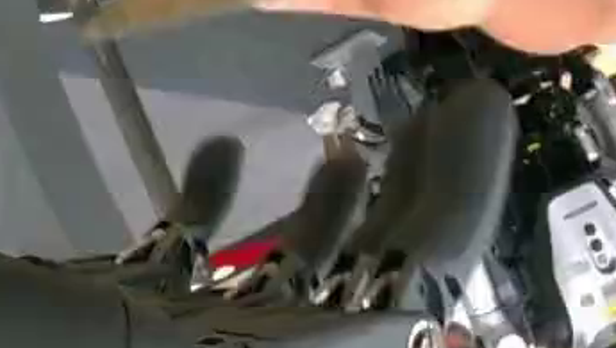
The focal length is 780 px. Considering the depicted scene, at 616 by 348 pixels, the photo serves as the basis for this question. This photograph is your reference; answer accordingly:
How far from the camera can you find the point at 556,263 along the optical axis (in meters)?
1.850

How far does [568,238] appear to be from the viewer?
1.859 m

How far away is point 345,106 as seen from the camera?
4625 mm

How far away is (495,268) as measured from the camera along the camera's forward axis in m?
1.955

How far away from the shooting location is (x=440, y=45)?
2.078 metres
